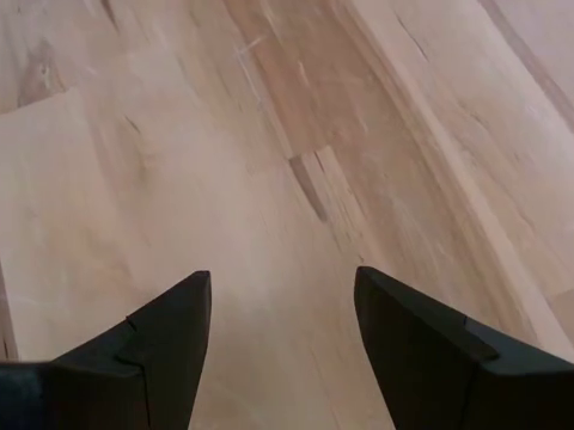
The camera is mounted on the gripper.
[INFO] point 346,177 distance from lens: 6 in
[INFO] point 221,123 camera distance: 6 in
[INFO] depth diff point 273,24 - point 73,209: 1 in
[INFO] point 518,401 depth: 2 in
[INFO] point 107,204 → point 273,24 length: 4 in
[INFO] point 321,109 z distance from camera: 6 in
[INFO] point 107,204 range from camera: 6 in
